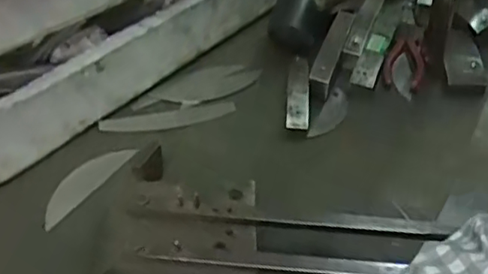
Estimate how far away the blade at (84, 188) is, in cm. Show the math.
Endpoints: (44, 230), (136, 149)
Actual size: about 12.5 cm
Apparent size = sqrt((136 - 44)^2 + (230 - 149)^2) = 123 px
Focal length: about 600 px
Distance from the camera = focal length * actual size / apparent size = 600 * 12.5 / 123 = 61.0 cm
